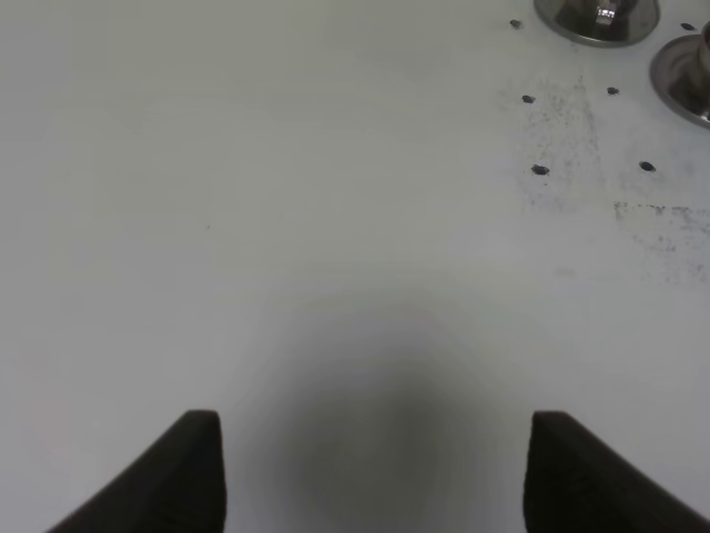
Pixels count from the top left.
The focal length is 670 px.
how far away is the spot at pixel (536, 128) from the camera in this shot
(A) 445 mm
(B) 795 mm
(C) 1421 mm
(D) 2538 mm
A
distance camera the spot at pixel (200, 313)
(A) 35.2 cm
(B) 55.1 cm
A
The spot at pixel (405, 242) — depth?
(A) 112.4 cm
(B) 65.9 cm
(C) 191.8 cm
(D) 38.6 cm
D
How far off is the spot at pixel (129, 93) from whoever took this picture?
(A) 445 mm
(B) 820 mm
A
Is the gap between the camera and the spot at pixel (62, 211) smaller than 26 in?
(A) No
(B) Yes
B
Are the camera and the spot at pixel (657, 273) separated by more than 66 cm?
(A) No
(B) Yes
A
